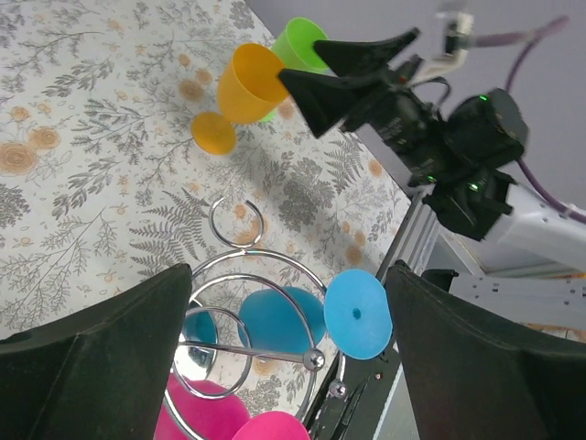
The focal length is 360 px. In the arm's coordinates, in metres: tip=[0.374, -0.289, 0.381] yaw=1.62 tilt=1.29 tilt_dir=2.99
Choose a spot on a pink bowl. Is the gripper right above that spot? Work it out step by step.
Pink bowl: pixel (216, 419)
Going straight down, the gripper lands at: (122, 326)
Offset right in the image ≈ 0.066 m
Offset up in the image ≈ -0.088 m
Image right, in the arm's axes = (cos(yaw), sin(yaw)) = (cos(1.62), sin(1.62)) = (-0.049, 0.999)
Image up, in the arm's axes = (-sin(yaw), cos(yaw)) = (-0.999, -0.049)
Move = offset right * image right + offset up * image up = 0.066 * (-0.049, 0.999) + (-0.088) * (-0.999, -0.049) = (0.085, 0.070) m
Target = tip + move = (0.374, -0.289) + (0.085, 0.070) = (0.459, -0.219) m
Distance to move = sqrt(0.085^2 + 0.070^2) = 0.110 m
Lined up (within 0.02 m)? 0.110 >= 0.02, so no
